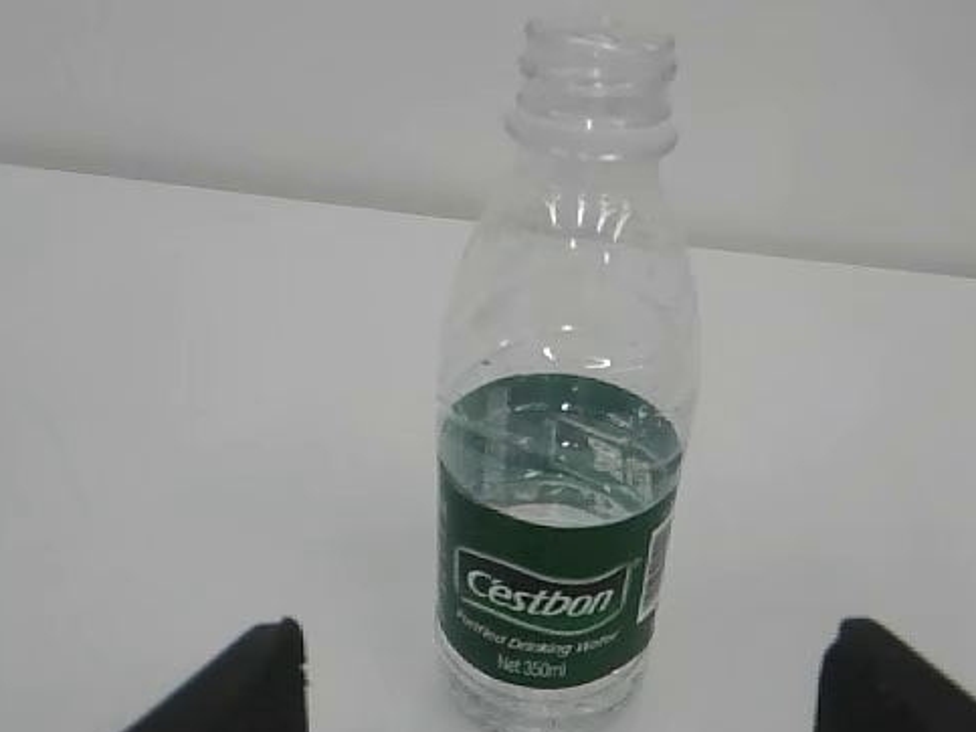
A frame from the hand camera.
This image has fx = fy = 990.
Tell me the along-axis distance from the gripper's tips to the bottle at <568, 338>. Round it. Estimated 10 centimeters.
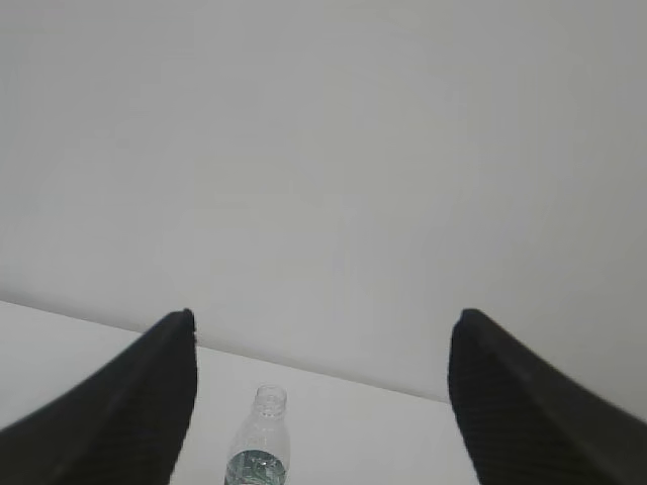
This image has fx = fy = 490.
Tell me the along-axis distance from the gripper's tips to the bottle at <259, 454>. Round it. Estimated 23 centimeters.
